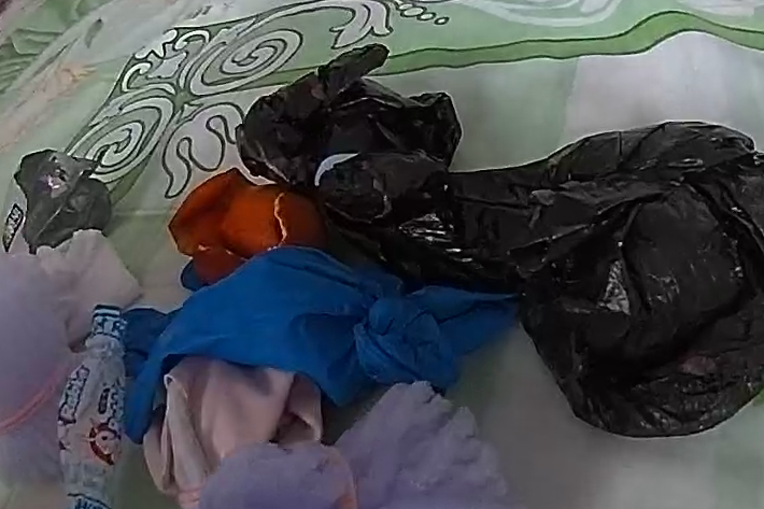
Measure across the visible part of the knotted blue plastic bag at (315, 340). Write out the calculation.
Actual span ≈ 4.1 cm
Opposite edges: (300, 247), (325, 398)
Apparent span = √((325 − 300)² + (398 − 247)²) = 153 px
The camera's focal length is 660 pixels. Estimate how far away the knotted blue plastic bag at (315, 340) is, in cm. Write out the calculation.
Distance from the camera = focal length × actual span ÷ apparent span = 660 × 4.1 ÷ 153 = 17.7 cm
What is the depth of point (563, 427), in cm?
16.9
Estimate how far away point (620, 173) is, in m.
0.155
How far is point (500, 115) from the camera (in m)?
0.250
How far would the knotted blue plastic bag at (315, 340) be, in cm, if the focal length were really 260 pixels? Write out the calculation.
Distance from the camera = focal length × actual span ÷ apparent span = 260 × 4.1 ÷ 153 = 7.0 cm
